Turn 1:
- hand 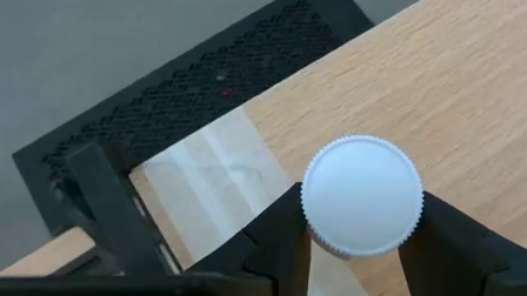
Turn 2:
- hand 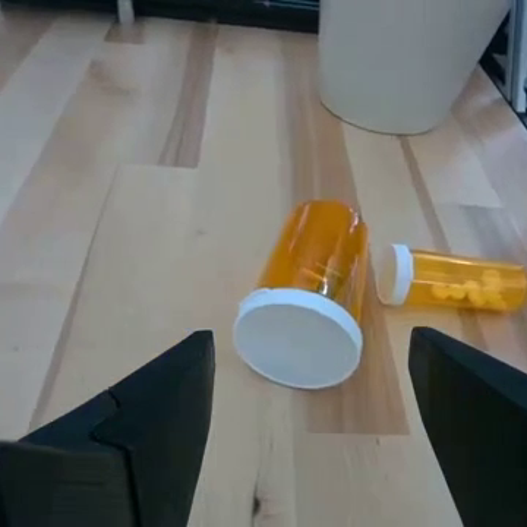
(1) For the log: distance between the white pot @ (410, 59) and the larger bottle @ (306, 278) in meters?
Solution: 0.182
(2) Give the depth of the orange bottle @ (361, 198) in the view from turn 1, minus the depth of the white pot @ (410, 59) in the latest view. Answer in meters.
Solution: -0.194
